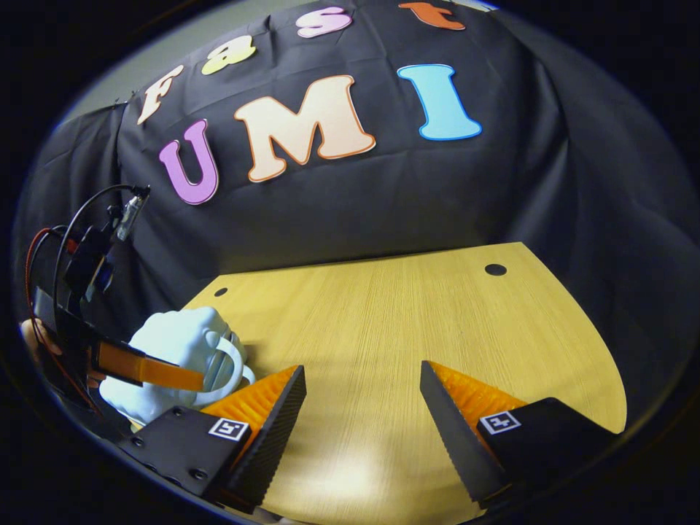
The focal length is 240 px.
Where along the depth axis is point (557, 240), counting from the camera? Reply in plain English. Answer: Along the camera's viewing axis, point (557, 240) is 546mm out.
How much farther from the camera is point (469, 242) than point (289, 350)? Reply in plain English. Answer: Point (469, 242) is farther from the camera than point (289, 350) by 193mm.
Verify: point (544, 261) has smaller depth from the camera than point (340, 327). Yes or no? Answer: no
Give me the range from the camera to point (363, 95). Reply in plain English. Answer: Point (363, 95) has a depth from the camera of 463mm.
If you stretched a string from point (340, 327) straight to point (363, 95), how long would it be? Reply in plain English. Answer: The distance of point (340, 327) from point (363, 95) is about 643mm.
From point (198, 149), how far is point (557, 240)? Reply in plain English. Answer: Straight-line distance, point (198, 149) to point (557, 240): 1211mm.
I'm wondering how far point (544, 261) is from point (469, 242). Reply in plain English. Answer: The direct distance between point (469, 242) and point (544, 261) works out to 317mm.
